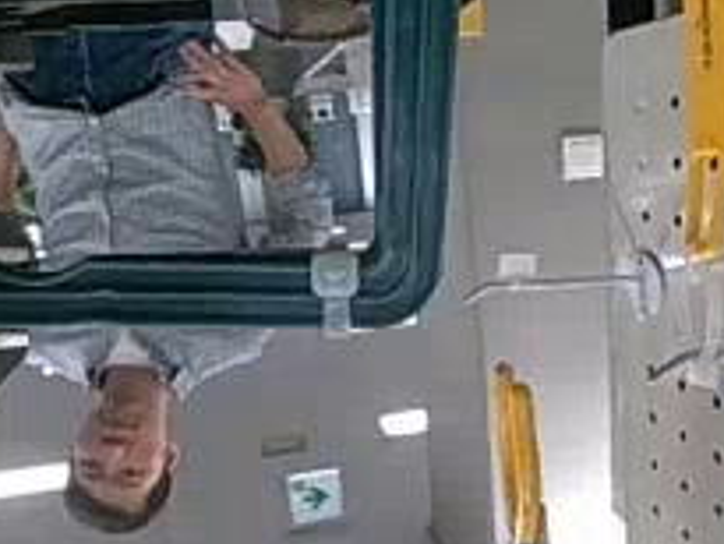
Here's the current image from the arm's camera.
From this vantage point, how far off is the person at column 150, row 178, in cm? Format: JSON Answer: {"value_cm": 133.6}
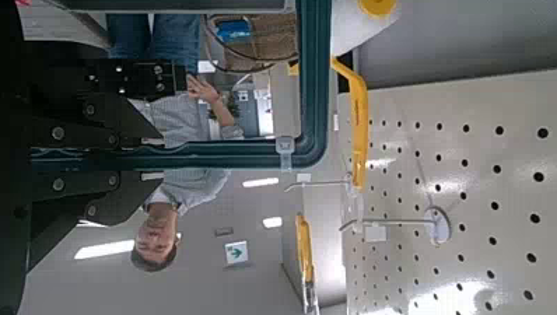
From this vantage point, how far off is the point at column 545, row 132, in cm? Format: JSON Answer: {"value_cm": 18.8}
